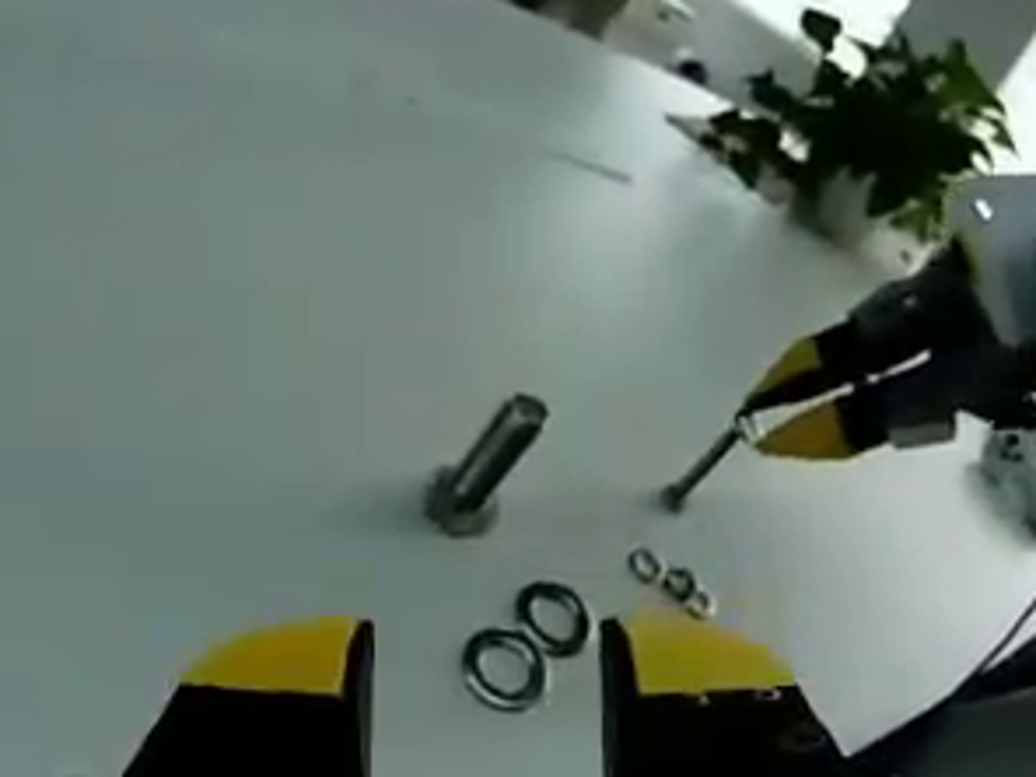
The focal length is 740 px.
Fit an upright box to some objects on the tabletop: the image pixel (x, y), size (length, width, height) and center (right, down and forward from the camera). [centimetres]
- large metal bolt: [460, 498], [2.8, 1.6, 6.6], [-1.4, 3.3, 29.9] cm

